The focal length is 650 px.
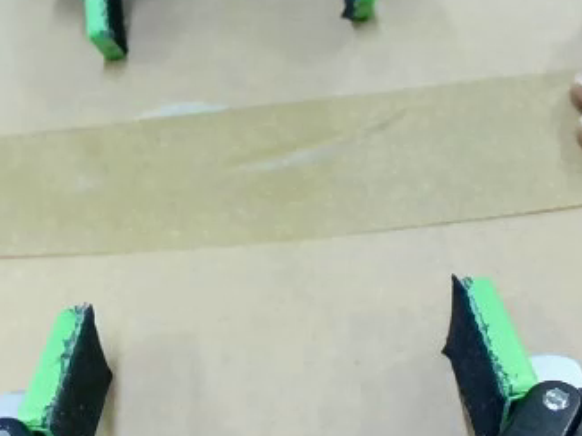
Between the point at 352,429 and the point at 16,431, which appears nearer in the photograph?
the point at 16,431

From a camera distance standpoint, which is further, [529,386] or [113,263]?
[113,263]

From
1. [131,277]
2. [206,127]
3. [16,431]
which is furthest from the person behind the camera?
[206,127]

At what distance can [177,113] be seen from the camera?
7.68 inches

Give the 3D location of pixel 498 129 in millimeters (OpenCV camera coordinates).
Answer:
(62, -25, 186)

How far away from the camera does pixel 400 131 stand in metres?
0.18

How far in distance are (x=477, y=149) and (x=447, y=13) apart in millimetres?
65

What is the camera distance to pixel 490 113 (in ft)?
0.62

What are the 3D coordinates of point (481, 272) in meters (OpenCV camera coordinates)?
(0.047, 0.014, 0.155)

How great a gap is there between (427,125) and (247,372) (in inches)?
3.51

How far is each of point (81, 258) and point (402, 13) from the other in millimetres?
138

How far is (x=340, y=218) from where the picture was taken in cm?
16.7

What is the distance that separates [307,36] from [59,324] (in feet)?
0.44

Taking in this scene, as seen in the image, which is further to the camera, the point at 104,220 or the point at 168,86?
the point at 168,86

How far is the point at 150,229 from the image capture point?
170 mm

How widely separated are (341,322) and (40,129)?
0.12m

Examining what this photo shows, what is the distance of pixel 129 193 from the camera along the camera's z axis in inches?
6.99

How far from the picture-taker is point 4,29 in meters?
0.24

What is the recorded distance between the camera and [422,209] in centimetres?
16.8

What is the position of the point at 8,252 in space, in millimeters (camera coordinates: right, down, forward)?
(-78, 11, 168)

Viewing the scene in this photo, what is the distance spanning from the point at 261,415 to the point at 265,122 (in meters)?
0.09

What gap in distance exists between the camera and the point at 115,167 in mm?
184

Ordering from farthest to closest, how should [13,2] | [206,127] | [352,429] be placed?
1. [13,2]
2. [206,127]
3. [352,429]
